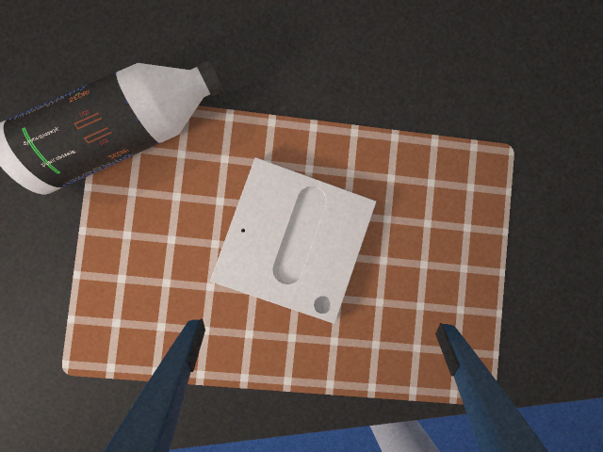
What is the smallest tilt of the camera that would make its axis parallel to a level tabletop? 86°
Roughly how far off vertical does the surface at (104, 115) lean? 73°
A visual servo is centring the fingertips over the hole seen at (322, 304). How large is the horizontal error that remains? 4 cm
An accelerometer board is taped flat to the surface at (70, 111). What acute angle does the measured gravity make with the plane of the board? 84°
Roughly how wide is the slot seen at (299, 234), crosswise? 3 cm
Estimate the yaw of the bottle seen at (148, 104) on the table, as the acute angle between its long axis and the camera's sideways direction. 26°
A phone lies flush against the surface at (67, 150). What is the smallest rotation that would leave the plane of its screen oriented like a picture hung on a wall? 51°
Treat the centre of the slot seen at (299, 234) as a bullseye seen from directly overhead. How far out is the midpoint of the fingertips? 4 cm
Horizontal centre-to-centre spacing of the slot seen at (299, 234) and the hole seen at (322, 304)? 8 cm
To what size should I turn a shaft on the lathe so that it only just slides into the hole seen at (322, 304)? 2 cm
